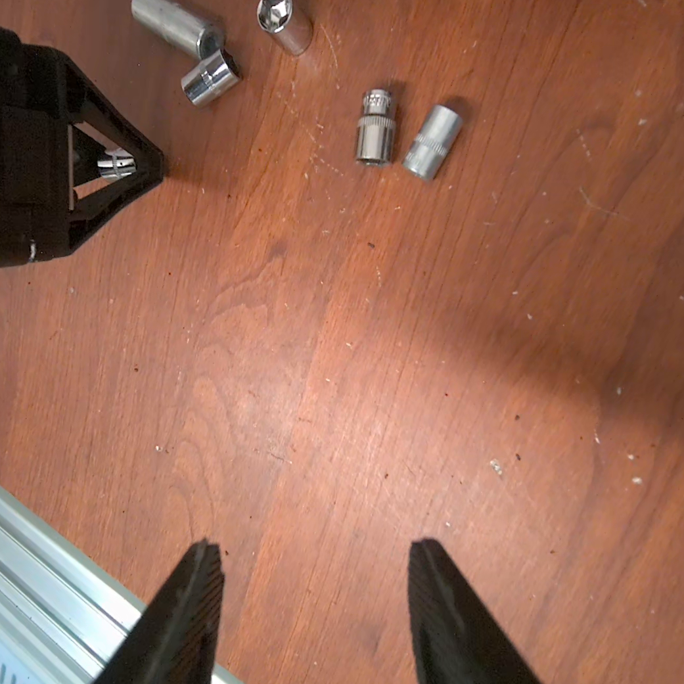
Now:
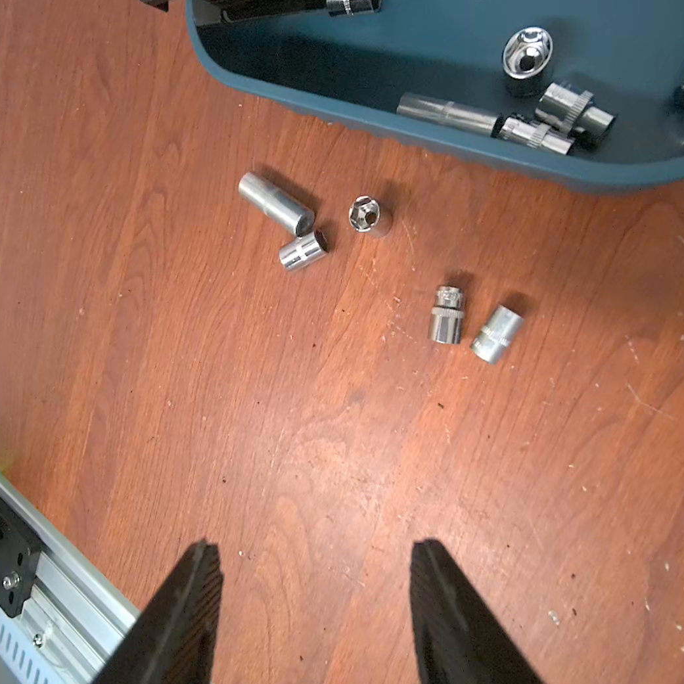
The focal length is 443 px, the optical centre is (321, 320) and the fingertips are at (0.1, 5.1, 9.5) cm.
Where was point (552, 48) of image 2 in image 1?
out of view
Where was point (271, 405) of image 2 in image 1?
[183, 274]
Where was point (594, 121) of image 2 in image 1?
out of view
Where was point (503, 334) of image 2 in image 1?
[438, 137]
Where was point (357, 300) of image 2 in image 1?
[275, 135]
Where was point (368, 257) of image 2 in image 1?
[287, 81]
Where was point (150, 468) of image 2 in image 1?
[55, 368]
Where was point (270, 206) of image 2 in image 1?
[168, 27]
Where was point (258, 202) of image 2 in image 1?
[155, 24]
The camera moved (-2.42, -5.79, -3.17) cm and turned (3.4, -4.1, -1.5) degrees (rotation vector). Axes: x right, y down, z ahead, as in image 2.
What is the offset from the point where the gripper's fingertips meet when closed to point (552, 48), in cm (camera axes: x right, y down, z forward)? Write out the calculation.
In image 1: out of view, so can't triangulate
Depth by eye ~ 18.4 cm
Right of the camera ~ 9.6 cm
Down from the camera ~ -10.6 cm
From the fingertips = (right, down, depth) - fingertips = (9.6, -10.6, 18.4) - (0.1, 5.1, 9.5) = (9.5, -15.7, 8.9) cm
Between the fingers? no
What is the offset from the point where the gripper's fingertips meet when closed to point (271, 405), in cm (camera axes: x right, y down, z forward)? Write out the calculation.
In image 1: (183, 274)
Lens distortion: small, but non-square pixels can throw off triangulation
Depth by eye ~ 26.8 cm
Right of the camera ~ -3.1 cm
Down from the camera ~ 4.8 cm
From the fingertips = (right, down, depth) - fingertips = (-3.1, 4.8, 26.8) - (0.1, 5.1, 9.5) = (-3.2, -0.3, 17.3) cm
Between the fingers? no
